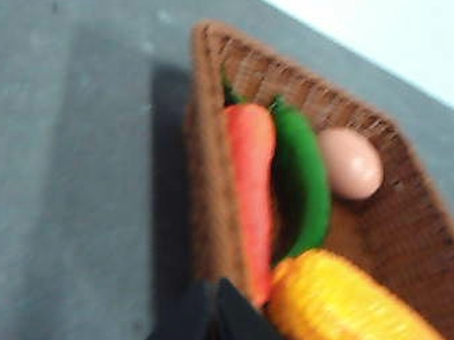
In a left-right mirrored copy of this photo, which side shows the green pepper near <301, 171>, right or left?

left

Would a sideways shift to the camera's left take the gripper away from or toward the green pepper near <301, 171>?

away from

